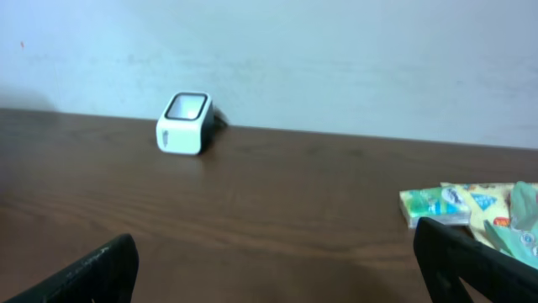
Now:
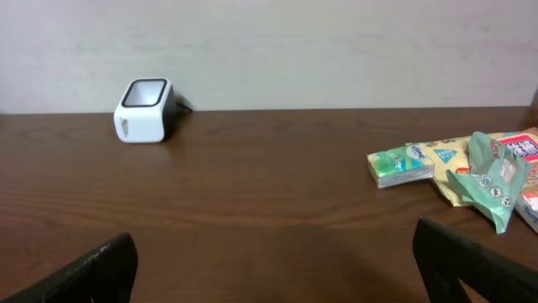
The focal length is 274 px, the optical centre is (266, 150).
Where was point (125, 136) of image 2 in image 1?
[164, 146]
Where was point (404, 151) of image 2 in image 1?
[439, 194]
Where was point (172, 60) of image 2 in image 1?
[214, 76]
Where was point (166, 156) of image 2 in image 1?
[200, 170]
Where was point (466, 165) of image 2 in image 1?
[505, 215]
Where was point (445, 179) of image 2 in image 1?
[482, 228]
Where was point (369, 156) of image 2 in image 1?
[401, 194]
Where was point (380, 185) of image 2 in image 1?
[411, 225]
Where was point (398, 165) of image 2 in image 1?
[431, 207]
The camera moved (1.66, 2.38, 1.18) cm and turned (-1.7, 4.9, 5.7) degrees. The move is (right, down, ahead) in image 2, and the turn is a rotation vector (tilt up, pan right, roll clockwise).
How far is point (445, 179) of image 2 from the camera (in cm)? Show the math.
In image 1: (482, 228)
Lens distortion: small
Without the rotation = (482, 228) rotated by (1.7, -4.9, -5.7) degrees = (451, 196)
Disparity in y = 196 - 179 = 17 px
Pixels from centre = 196 - 150 = 46 px
Depth = (focal length * move down - pixels from centre * move ahead) / disparity = (274 * 2.38 - 46 * 1.18) / 17 = (652.12 - 54.28) / 17 = 597.84 / 17 = 35.2 cm
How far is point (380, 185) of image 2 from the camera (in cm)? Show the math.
In image 1: (411, 225)
Lens distortion: small
Without the rotation = (411, 225) rotated by (1.7, -4.9, -5.7) degrees = (387, 201)
Disparity in y = 201 - 185 = 16 px
Pixels from centre = 201 - 150 = 51 px
Depth = (focal length * move down - pixels from centre * move ahead) / disparity = (274 * 2.38 - 51 * 1.18) / 16 = (652.12 - 60.18) / 16 = 591.94 / 16 = 37.0 cm
